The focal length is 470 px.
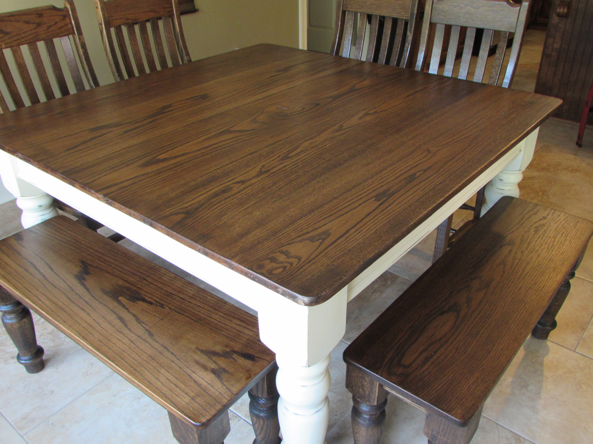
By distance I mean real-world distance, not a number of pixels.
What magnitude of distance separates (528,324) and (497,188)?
26.0 inches

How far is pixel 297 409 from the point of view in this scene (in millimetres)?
973

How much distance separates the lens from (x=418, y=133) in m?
1.24

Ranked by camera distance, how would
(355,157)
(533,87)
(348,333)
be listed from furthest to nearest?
(533,87) > (348,333) > (355,157)

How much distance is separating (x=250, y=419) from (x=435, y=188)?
87 cm

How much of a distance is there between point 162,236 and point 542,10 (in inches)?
261

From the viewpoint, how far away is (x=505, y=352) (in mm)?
979

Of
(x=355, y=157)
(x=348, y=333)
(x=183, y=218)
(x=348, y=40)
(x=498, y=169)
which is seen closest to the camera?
(x=183, y=218)

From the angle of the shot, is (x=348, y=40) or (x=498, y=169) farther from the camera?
(x=348, y=40)

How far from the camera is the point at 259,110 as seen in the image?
140 cm

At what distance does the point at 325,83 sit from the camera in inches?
63.4

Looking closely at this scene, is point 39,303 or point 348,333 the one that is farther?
point 348,333

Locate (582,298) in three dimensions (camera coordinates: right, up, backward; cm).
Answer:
(111, -30, -184)

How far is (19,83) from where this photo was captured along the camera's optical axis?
97.7 inches

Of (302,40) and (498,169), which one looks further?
(302,40)

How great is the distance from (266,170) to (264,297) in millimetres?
337

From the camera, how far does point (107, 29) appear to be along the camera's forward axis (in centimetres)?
180

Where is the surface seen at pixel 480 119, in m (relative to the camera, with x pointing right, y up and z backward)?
(0.51, 0.28, -1.31)

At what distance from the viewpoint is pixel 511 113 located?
4.43ft

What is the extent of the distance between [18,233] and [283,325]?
102cm

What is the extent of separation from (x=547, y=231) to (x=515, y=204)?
17cm

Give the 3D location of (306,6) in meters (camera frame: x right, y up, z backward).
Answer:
(0.09, 1.82, -4.00)

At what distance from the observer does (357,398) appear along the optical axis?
1057 mm
